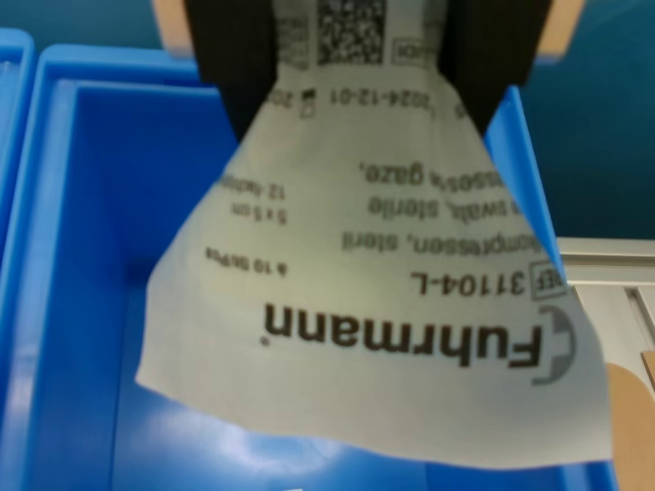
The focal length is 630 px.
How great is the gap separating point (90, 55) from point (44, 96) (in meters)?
0.02

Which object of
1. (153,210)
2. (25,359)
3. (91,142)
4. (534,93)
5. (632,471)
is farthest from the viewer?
(534,93)

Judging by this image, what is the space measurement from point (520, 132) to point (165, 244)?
0.16m

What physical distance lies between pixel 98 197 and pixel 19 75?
0.05 m

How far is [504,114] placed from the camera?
216mm

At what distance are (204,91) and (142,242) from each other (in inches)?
4.13

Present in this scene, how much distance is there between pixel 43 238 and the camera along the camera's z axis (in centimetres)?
17.1

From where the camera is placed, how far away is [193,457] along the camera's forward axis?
261 millimetres

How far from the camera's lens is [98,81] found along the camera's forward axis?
0.640 ft

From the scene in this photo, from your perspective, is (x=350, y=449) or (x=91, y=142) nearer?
(x=91, y=142)

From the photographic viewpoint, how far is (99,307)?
230mm

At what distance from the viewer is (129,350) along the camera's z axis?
27.9 centimetres

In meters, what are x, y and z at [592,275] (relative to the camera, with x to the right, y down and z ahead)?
(0.155, 0.019, 0.378)

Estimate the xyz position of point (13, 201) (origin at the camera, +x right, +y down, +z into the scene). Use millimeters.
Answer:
(-84, -11, 169)

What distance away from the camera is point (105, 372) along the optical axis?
0.797 feet

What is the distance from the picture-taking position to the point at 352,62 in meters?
0.09

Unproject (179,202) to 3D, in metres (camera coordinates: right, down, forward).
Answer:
(-0.061, -0.017, 0.255)

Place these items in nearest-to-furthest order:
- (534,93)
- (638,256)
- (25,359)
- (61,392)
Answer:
(25,359) → (61,392) → (638,256) → (534,93)

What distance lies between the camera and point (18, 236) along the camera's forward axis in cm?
16.6

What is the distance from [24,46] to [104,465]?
0.497 feet

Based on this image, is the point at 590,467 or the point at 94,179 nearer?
the point at 590,467

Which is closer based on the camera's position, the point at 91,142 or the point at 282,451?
the point at 91,142
